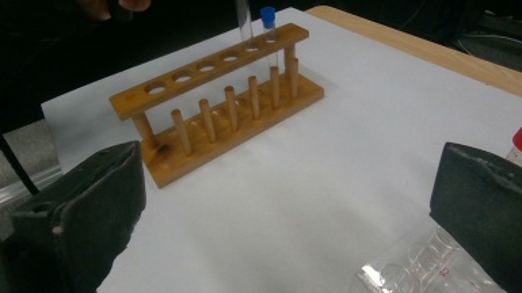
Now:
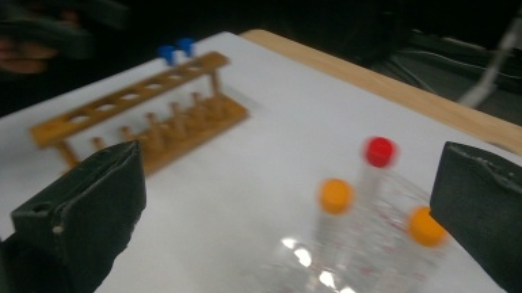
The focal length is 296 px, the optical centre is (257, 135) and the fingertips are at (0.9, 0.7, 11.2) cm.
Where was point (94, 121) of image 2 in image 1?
[172, 93]
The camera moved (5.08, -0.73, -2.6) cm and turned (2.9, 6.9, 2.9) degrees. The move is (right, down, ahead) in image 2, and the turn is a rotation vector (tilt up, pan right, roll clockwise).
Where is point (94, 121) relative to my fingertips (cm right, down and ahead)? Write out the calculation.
Same point in image 1: (172, 93)
Lens distortion: small
With the camera's turn undone = (172, 93) rotated by (-2.9, -6.9, -2.9) degrees = (131, 112)
Parallax in x = 131 - 94 = 37 px
Pixels from centre = 131 - 257 = -126 px
Depth = (focal length * move right - pixels from centre * move ahead) / parallax = (296 * 5.08 - (-126) * (-2.6)) / 37 = (1503.68 - 327.6) / 37 = 1176.08 / 37 = 31.8 cm
Right of the camera = (x - centre x) * depth / focal length = (94 - 257) * 31.8 / 296 = -17.5 cm
Down from the camera = (y - centre y) * depth / focal length = (121 - 135) * 31.8 / 296 = -1.5 cm
Offset = (right, down, depth) - fingertips = (-17.5, -1.5, 31.8) - (0.9, 0.7, 11.2) = (-18.4, -2.2, 20.6) cm
Between the fingers? no
